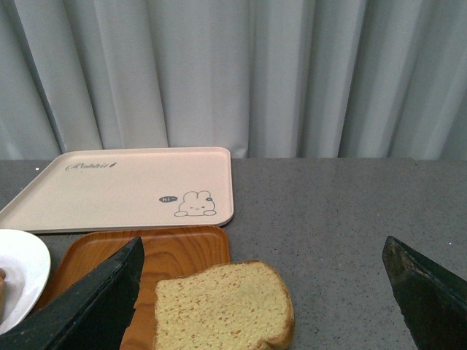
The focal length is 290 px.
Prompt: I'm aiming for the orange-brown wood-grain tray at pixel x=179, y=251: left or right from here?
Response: Left.

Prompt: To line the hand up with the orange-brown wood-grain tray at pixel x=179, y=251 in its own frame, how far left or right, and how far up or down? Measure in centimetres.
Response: Left: 8.5 centimetres, then down: 22.0 centimetres.

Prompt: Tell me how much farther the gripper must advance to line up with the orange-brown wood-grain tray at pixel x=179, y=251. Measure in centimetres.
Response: 22.1 centimetres.

